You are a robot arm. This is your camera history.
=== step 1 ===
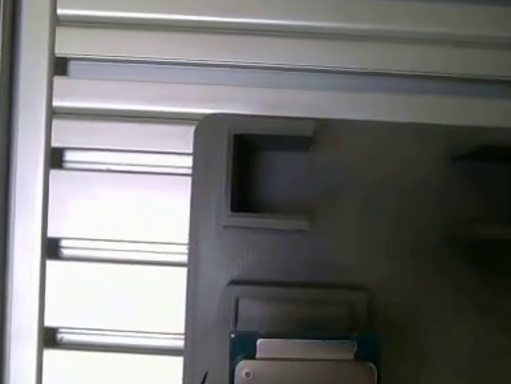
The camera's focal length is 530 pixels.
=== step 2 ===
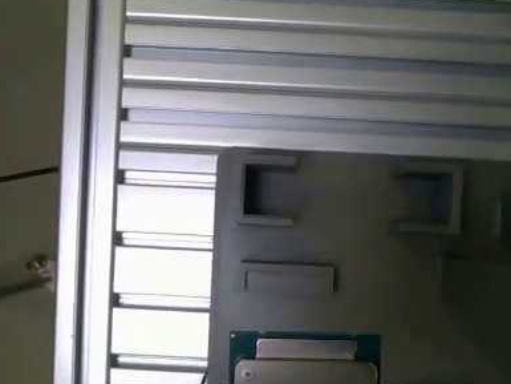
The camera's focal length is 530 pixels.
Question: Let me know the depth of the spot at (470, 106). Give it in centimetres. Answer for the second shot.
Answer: 33.7

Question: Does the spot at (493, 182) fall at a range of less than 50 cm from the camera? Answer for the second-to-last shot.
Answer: yep

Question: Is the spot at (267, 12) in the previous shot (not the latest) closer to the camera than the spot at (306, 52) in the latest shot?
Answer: yep

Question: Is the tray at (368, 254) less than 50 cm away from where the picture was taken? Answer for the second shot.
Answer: yep

